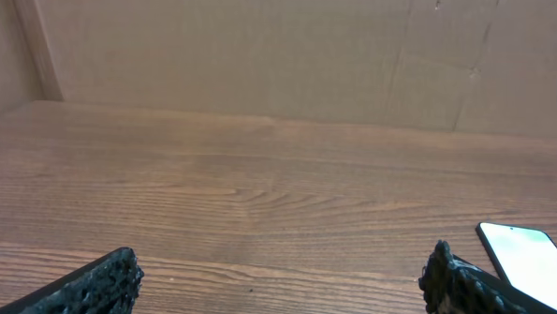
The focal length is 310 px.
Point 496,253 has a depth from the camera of 31.4 cm.
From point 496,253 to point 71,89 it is 77.5 cm.
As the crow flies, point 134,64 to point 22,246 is 39.6 cm.
